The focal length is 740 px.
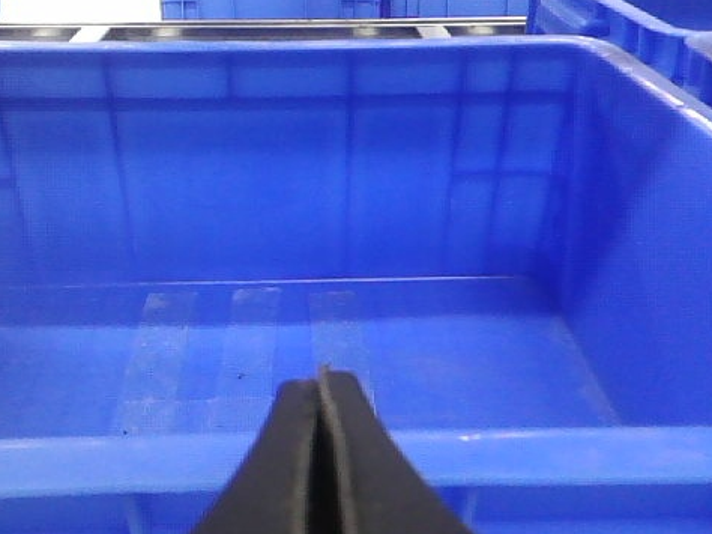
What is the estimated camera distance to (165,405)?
1.301 ft

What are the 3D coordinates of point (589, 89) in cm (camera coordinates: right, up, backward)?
(13.0, 9.9, -42.2)

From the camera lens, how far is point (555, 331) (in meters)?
0.458

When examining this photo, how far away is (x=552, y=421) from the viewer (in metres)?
0.396

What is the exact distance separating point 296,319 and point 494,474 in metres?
0.313

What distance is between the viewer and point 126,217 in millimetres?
454

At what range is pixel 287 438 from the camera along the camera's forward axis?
0.093 metres

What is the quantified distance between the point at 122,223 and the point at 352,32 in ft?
2.466

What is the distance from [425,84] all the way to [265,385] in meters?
0.195

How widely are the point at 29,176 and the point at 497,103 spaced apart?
28.4 cm

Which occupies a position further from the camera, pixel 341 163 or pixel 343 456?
pixel 341 163

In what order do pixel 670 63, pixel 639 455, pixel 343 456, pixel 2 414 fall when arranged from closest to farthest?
pixel 343 456 < pixel 639 455 < pixel 2 414 < pixel 670 63

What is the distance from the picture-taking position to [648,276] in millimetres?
366

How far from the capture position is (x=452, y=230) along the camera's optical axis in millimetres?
483

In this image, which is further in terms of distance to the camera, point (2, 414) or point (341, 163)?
point (341, 163)

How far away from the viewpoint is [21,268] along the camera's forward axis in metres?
0.466

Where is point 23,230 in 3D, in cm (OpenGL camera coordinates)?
(-20.8, 2.2, -45.2)

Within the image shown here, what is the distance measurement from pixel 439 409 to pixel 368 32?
33.16 inches

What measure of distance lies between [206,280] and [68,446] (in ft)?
1.093

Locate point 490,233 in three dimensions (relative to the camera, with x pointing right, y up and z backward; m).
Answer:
(0.087, 0.022, -0.487)

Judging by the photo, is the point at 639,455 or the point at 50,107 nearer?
the point at 639,455

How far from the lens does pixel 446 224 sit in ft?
1.576

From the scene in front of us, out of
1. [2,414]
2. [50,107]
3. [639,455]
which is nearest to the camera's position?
[639,455]
